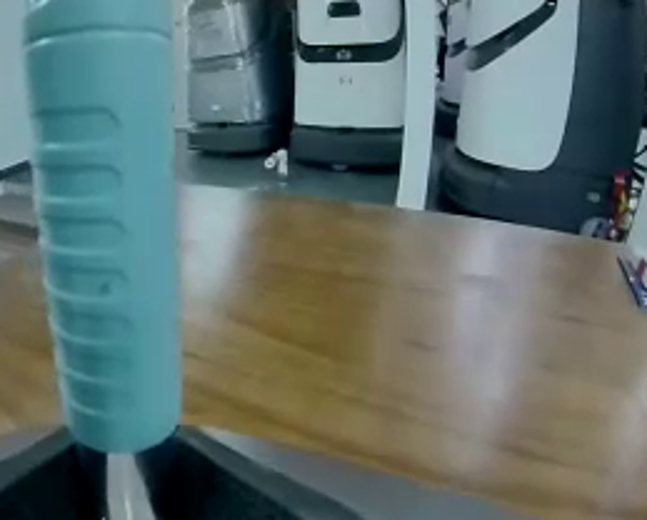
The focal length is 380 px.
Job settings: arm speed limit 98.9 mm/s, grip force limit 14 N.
Is the teal grip at pixel x=101, y=193 more in the foreground than point x=340, y=126? Return a boolean.
true
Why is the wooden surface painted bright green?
It isn't green; it is brown with a visible wood grain.
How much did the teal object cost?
Can't tell from the photo.
Range to point x=236, y=31?
2.093 meters
camera to point x=13, y=231 distance pls
1.726 meters
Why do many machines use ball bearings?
They reduce friction between moving parts so that shafts and wheels turn more easily.
Compute the depth of point x=281, y=413 in camera coordinates.
0.281 meters
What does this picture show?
A ribbed teal object stands upright in the foreground before a shiny wooden surface, with several rounded white and dark machines on the floor behind.
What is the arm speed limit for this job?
98.9 mm/s
